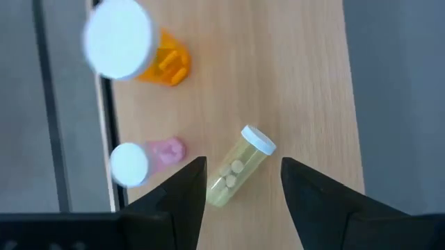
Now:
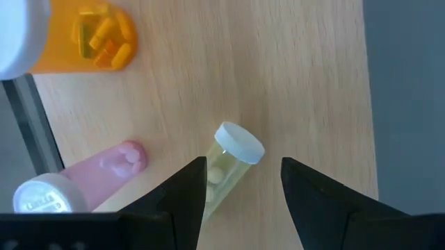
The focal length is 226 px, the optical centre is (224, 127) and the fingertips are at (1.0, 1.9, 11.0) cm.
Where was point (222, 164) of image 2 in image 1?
[243, 156]
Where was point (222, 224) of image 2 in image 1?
[238, 212]
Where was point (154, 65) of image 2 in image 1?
[199, 84]
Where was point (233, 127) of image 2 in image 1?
[254, 128]
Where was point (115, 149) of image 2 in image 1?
[165, 141]
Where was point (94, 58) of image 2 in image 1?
[161, 76]
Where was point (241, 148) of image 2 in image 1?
[260, 142]
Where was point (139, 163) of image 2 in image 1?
[180, 153]
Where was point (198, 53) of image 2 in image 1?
[233, 77]
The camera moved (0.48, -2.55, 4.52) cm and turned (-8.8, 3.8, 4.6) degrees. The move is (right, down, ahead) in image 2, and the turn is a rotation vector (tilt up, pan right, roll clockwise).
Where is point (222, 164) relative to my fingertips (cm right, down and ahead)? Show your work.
Same point in image 1: (243, 156)
Lens distortion: small
Corrected for the turn = (243, 156) rotated by (8.8, -3.8, -4.6) degrees = (229, 120)
Parallax in y = 120 - 164 = -44 px
Pixels from centre = 120 - 127 = -7 px
Depth = (focal length * move down - pixels from centre * move ahead) / parallax = (226 * (-2.55) - (-7) * 4.52) / (-44) = (-576.3 - (-31.64)) / (-44) = -544.66 / (-44) = 12.4 cm
Right of the camera = (x - centre x) * depth / focal length = (222 - 224) * 12.4 / 226 = -0.1 cm
Down from the camera = (y - centre y) * depth / focal length = (164 - 127) * 12.4 / 226 = 2.0 cm
From the fingertips = (right, down, depth) - fingertips = (-0.1, 2.0, 12.4) - (1.0, 1.9, 11.0) = (-1.1, 0.1, 1.4) cm
Between the fingers? maybe
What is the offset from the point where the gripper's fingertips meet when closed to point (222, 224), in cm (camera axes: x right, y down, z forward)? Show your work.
Same point in image 1: (238, 212)
Lens distortion: small
Corrected for the turn = (238, 212) rotated by (8.8, -3.8, -4.6) degrees = (228, 173)
Parallax in y = 173 - 224 = -51 px
Pixels from centre = 173 - 127 = 46 px
Depth = (focal length * move down - pixels from centre * move ahead) / parallax = (226 * (-2.55) - 46 * 4.52) / (-51) = (-576.3 - 207.92) / (-51) = -784.22 / (-51) = 15.4 cm
Right of the camera = (x - centre x) * depth / focal length = (222 - 224) * 15.4 / 226 = -0.1 cm
Down from the camera = (y - centre y) * depth / focal length = (224 - 127) * 15.4 / 226 = 6.6 cm
From the fingertips = (right, down, depth) - fingertips = (-0.1, 6.6, 15.4) - (1.0, 1.9, 11.0) = (-1.1, 4.7, 4.4) cm
Between the fingers? no
